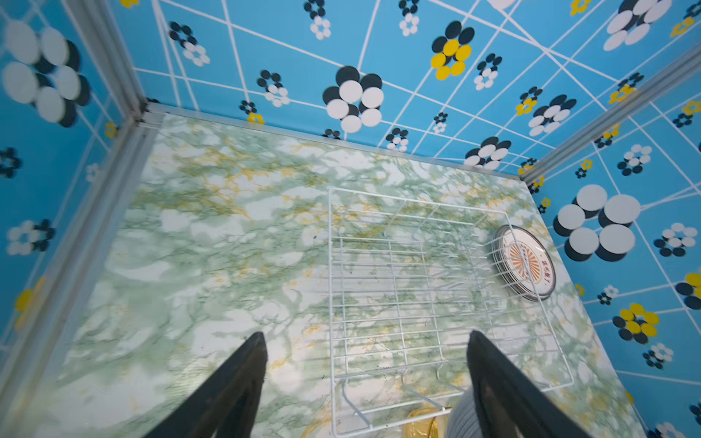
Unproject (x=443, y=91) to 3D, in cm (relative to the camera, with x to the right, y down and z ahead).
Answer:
(19.3, -26.2, 61.9)

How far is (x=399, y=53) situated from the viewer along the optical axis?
1.735 ft

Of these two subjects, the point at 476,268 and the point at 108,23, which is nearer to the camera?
the point at 108,23

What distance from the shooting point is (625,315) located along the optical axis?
675mm

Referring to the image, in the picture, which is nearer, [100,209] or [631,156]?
[100,209]

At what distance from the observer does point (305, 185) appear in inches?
22.41

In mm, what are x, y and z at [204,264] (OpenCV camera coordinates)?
(-277, 98, 420)

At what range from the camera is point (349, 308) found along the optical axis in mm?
474

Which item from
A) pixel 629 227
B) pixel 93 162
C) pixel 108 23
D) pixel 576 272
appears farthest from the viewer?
pixel 576 272

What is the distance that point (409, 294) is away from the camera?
0.53 metres

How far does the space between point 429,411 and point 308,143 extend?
0.59 meters

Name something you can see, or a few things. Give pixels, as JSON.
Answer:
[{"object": "white wire dish rack", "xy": [417, 265]}]

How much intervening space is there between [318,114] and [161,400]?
57.0 cm

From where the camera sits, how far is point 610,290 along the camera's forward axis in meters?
0.71

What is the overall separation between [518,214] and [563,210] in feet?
0.59

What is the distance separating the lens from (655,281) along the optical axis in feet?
2.07

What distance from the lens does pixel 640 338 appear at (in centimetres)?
64.3

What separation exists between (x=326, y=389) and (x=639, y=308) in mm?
828
